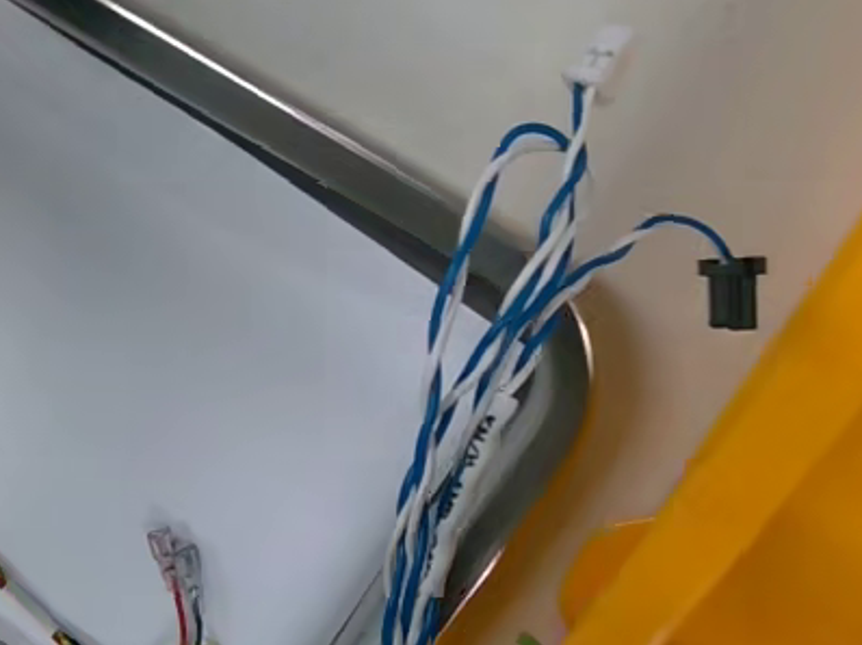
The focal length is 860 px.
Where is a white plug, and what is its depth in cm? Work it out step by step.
Location: (598, 63)
Edges: (581, 83), (626, 27)
Apparent size = sqrt((626 - 581)^2 + (83 - 27)^2) = 72 px
Actual size: about 1.6 cm
Distance = focal length * actual size / apparent size = 860 * 1.6 / 72 = 19.1 cm
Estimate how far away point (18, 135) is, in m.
0.249
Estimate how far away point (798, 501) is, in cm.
22.5
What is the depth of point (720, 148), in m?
0.209
